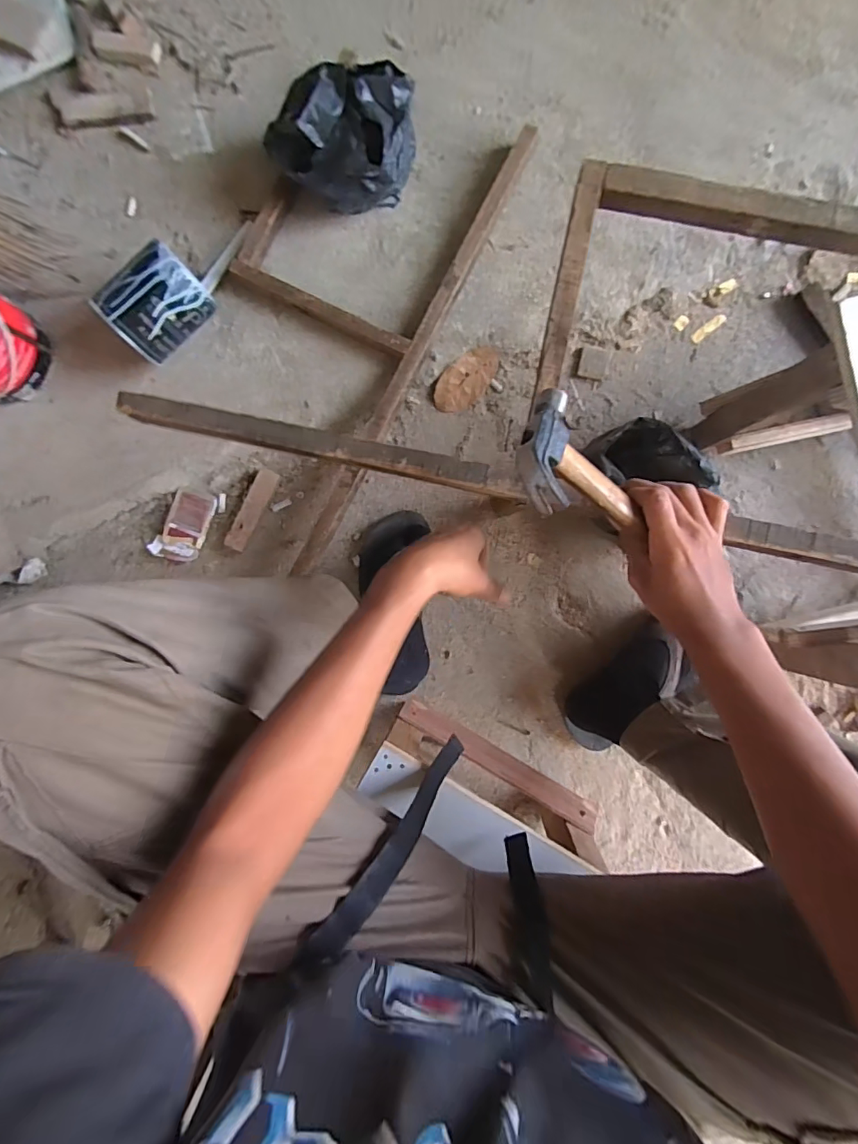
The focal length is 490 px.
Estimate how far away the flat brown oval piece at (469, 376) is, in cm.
74.1
